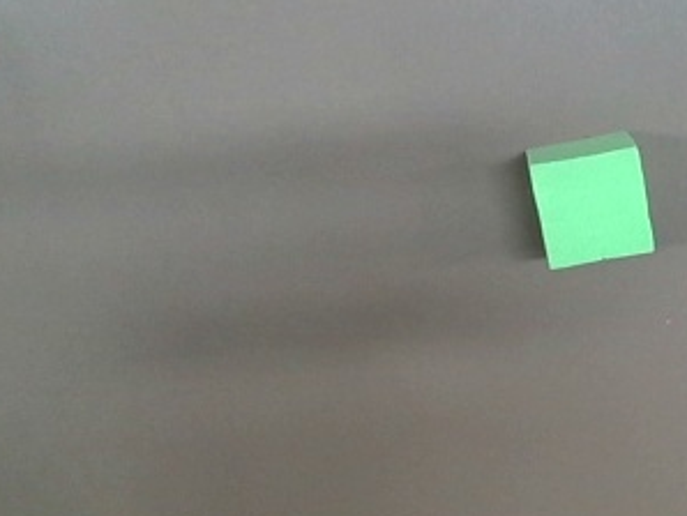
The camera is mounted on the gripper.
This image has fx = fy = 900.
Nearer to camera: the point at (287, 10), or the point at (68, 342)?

The point at (287, 10).

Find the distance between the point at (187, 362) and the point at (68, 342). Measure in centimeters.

Roughly 8 cm.

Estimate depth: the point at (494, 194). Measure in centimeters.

Roughly 54 cm.

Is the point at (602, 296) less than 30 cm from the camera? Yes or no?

No.

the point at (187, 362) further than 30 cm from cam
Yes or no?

Yes.

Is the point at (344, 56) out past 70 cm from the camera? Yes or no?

No.

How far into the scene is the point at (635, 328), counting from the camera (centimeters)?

Roughly 54 cm.

